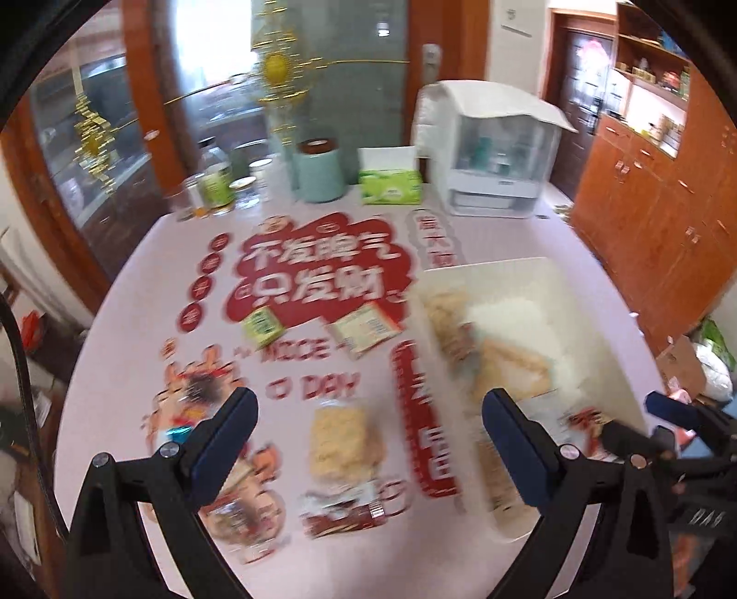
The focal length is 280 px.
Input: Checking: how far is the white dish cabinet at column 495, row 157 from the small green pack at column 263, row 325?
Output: 53.4 centimetres.
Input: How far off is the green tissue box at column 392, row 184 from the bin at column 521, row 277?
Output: 33.6 centimetres.
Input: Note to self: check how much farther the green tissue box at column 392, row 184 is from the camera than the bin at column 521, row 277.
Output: 17.8 centimetres.
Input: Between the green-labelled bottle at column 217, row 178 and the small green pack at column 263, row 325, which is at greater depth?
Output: The green-labelled bottle.
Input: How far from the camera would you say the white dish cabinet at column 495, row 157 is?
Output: 47.0 centimetres.
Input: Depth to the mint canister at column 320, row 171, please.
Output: 55.0 centimetres.
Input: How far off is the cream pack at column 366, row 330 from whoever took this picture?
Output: 37.9 centimetres.
